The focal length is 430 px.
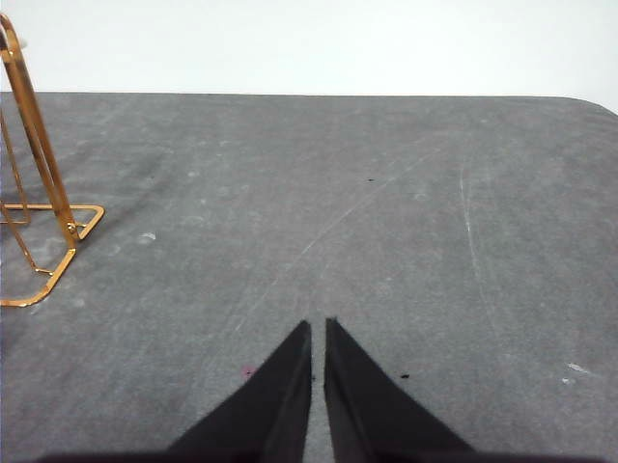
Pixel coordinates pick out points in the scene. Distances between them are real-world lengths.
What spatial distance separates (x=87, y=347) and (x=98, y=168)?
0.26m

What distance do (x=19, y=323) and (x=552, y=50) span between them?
0.73 m

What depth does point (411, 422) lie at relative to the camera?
73mm

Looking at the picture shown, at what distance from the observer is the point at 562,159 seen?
0.50 metres

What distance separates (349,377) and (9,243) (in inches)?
14.37

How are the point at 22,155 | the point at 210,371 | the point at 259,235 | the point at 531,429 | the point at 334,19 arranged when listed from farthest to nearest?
1. the point at 334,19
2. the point at 22,155
3. the point at 259,235
4. the point at 210,371
5. the point at 531,429

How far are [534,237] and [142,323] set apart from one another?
31.1 cm

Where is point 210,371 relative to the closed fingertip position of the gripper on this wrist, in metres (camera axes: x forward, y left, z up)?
(0.128, 0.062, -0.052)

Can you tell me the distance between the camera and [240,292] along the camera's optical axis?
30.6 centimetres

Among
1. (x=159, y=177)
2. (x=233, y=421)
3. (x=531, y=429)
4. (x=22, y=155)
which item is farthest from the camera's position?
(x=22, y=155)

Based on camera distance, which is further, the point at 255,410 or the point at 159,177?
the point at 159,177

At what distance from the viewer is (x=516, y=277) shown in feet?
1.06

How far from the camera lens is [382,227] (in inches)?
14.82

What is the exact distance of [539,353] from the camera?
26.4 centimetres

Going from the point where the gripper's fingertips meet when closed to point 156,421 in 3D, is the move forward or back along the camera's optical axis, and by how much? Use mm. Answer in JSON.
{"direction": "forward", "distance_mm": 102}

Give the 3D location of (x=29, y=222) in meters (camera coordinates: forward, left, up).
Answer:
(0.375, 0.246, 0.007)

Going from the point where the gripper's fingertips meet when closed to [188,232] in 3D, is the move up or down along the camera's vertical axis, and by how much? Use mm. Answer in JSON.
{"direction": "up", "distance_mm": 27}

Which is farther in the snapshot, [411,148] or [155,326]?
[411,148]

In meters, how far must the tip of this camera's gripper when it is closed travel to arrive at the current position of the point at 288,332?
0.16

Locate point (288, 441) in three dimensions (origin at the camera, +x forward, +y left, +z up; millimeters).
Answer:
(84, 5, -41)

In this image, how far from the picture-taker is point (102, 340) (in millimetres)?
269

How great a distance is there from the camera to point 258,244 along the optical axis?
0.35 metres

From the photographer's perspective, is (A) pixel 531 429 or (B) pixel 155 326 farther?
(B) pixel 155 326

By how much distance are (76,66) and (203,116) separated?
0.24 m

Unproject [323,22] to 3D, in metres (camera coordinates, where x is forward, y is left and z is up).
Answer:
(0.637, -0.011, 0.303)

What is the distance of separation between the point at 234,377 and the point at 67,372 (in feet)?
0.31

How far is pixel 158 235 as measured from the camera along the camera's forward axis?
14.22 inches
